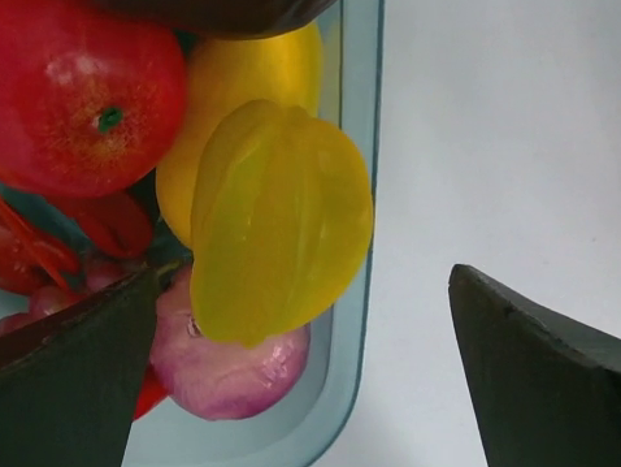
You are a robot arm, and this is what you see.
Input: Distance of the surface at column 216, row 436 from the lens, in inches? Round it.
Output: 9
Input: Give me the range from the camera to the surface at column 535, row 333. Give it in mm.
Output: 94
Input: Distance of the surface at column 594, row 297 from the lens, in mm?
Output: 272
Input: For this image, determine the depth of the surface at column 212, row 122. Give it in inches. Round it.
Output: 7
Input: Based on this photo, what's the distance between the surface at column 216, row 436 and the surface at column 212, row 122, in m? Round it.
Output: 0.14
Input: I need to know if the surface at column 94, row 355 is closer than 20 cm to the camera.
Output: Yes.
